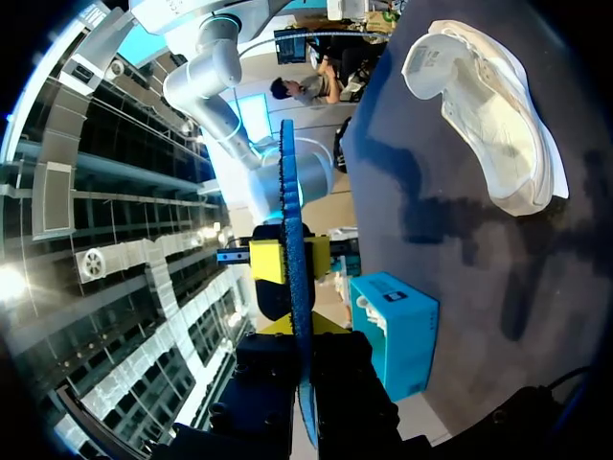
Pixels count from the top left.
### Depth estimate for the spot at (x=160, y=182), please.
14.7 ft.

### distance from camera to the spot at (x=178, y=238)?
16.7 ft.

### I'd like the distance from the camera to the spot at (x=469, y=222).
0.9 ft.

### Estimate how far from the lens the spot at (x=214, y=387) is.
15.7 ft.

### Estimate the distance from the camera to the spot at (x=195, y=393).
13.1 ft.

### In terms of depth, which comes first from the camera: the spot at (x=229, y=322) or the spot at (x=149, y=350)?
The spot at (x=149, y=350).

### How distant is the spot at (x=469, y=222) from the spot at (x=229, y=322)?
26.7 ft.

